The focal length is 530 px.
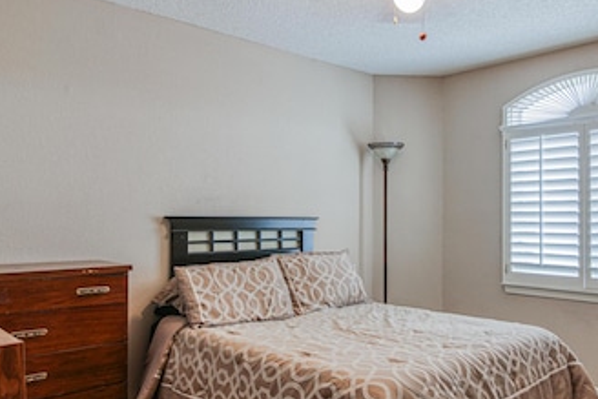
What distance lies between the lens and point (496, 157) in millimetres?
4318

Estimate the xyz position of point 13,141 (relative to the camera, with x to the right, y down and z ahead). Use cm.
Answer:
(-154, -32, 321)

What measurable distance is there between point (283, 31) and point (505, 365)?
2.69 meters

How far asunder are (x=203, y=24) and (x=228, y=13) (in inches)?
12.6

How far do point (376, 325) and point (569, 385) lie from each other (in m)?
1.11

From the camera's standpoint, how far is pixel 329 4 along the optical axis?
10.9 ft

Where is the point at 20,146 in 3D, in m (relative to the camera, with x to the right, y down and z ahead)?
(-1.51, -0.29, 3.22)

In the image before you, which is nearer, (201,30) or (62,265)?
(62,265)

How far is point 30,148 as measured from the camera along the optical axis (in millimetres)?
3248

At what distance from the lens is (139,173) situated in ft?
11.8

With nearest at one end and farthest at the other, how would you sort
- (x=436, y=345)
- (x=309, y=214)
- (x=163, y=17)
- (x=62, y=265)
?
(x=436, y=345) < (x=62, y=265) < (x=163, y=17) < (x=309, y=214)

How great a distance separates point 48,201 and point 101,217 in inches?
11.7

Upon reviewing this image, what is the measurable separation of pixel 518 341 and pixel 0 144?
2.96 meters

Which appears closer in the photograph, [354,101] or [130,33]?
[130,33]

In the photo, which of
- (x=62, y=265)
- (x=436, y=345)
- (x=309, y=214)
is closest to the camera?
(x=436, y=345)

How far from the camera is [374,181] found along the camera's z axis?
4822 mm

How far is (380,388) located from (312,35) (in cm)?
271

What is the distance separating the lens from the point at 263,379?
245 cm

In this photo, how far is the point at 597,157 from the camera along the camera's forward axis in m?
3.58

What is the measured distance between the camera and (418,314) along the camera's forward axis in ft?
11.0

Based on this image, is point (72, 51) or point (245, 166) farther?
point (245, 166)

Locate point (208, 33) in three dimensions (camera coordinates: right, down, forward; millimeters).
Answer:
(-606, -1166, 3917)

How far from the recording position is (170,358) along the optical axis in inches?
124
